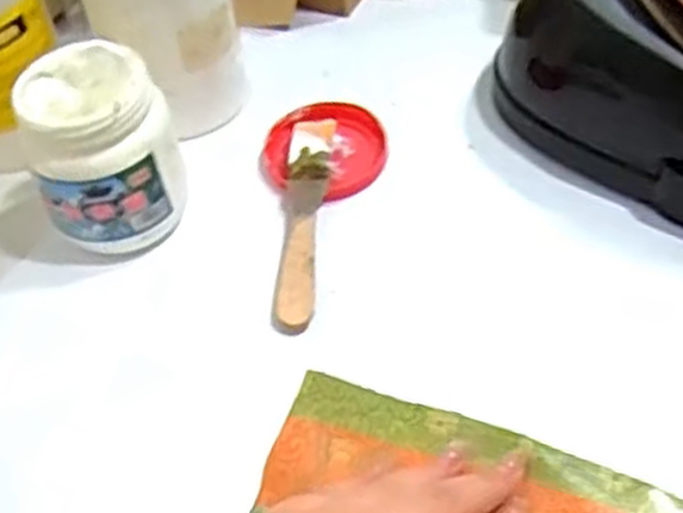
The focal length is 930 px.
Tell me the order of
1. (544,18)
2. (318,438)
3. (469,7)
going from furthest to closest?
(469,7) > (544,18) > (318,438)

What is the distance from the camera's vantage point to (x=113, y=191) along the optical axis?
0.46 m

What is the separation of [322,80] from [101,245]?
0.18 metres

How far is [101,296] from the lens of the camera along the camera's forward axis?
0.48m

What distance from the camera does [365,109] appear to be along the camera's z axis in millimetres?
557

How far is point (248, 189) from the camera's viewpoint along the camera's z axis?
528 mm

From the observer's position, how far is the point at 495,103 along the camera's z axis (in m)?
0.55

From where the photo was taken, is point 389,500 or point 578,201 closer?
point 389,500

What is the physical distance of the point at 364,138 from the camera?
535 mm

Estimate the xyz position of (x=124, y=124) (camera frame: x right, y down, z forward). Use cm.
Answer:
(-10.5, -6.4, 44.7)

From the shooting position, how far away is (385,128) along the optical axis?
21.37 inches

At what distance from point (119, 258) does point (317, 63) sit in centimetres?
18.9

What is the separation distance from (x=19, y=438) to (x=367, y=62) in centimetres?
31.4

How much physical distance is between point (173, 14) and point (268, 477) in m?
0.26

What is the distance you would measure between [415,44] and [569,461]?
0.31 m

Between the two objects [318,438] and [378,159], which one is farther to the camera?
[378,159]

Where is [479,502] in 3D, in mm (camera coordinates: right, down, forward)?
(56, 99, 374)

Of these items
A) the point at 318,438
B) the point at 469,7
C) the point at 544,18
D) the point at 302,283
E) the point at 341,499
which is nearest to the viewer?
the point at 341,499

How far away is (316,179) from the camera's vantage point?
510mm

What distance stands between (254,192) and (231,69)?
0.08m

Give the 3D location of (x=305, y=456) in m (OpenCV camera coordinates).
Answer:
(-0.016, 0.090, 0.417)

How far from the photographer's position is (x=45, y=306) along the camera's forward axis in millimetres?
481

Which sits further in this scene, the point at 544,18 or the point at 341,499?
the point at 544,18
